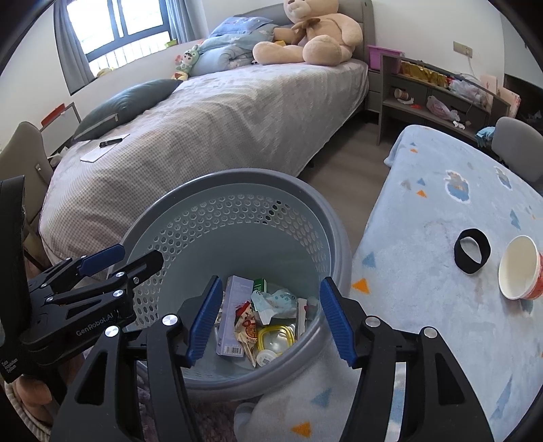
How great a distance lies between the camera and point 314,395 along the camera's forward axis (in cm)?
11.6

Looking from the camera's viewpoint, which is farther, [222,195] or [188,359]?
[222,195]

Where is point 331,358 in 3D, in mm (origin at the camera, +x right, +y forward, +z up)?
(46, 135, -101)

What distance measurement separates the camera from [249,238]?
333mm

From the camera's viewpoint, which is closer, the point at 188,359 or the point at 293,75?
the point at 188,359

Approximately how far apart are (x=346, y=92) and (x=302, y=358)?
3.925ft

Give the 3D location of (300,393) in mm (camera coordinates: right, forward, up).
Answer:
(22, 119, -125)

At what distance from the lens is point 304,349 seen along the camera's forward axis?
0.386 ft

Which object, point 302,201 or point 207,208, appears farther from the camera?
point 207,208

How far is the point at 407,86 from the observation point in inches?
36.86

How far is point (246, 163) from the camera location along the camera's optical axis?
1.927 feet

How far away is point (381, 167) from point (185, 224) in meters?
1.042

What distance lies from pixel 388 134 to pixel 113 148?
4.986ft

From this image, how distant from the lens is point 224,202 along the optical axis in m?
0.298

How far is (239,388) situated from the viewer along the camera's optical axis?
10.4 centimetres

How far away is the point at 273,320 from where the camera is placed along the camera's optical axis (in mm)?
363

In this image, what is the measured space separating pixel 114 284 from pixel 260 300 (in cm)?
27.4

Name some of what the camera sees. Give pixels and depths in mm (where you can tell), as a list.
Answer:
- black fabric ring (471, 251)
- light-blue patterned cloth (441, 211): 208 mm
